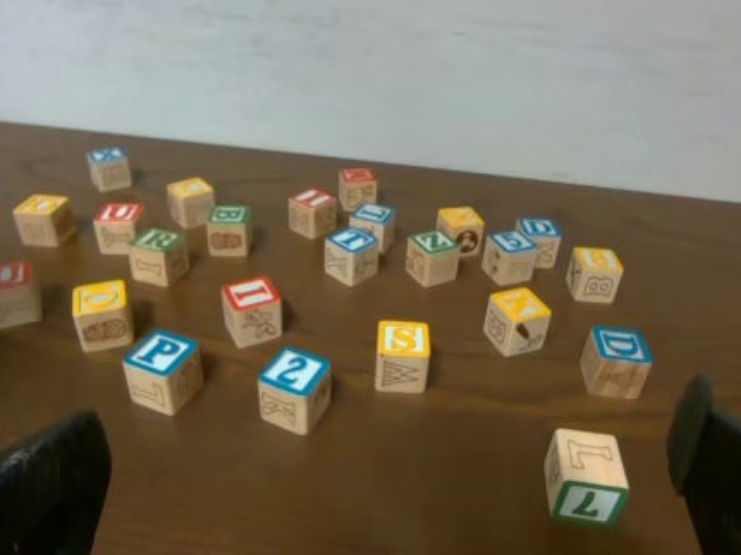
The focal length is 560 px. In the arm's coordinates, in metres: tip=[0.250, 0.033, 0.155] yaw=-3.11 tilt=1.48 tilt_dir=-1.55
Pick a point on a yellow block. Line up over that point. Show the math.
Yellow block: pixel (102, 296)
Where the gripper would land: below the image
Offset right in the image ≈ -0.169 m
Offset up in the image ≈ 0.217 m
Image right, in the arm's axes = (cos(yaw), sin(yaw)) = (cos(-3.11), sin(-3.11)) = (-1.000, -0.032)
Image up, in the arm's axes = (-sin(yaw), cos(yaw)) = (0.032, -1.000)
Move = offset right * image right + offset up * image up = -0.169 * (-1.000, -0.032) + 0.217 * (0.032, -1.000) = (0.176, -0.212) m
New position = tip + move = (0.250, 0.033) + (0.176, -0.212) = (0.426, -0.179) m
Length of the move = sqrt(0.176^2 + (-0.212)^2) = 0.276 m
Lined up before moving (within 0.02 m)? 0.276 >= 0.02, so no
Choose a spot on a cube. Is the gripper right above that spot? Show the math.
Cube: pixel (583, 466)
Where the gripper would land: below the image
Offset right in the image ≈ 0.098 m
Offset up in the image ≈ 0.111 m
Image right, in the arm's axes = (cos(yaw), sin(yaw)) = (cos(-3.11), sin(-3.11)) = (-1.000, -0.032)
Image up, in the arm's axes = (-sin(yaw), cos(yaw)) = (0.032, -1.000)
Move = offset right * image right + offset up * image up = 0.098 * (-1.000, -0.032) + 0.111 * (0.032, -1.000) = (-0.094, -0.114) m
New position = tip + move = (0.250, 0.033) + (-0.094, -0.114) = (0.156, -0.081) m
Length of the move = sqrt((-0.094)^2 + (-0.114)^2) = 0.148 m
Lined up (within 0.02 m)? 0.148 >= 0.02, so no
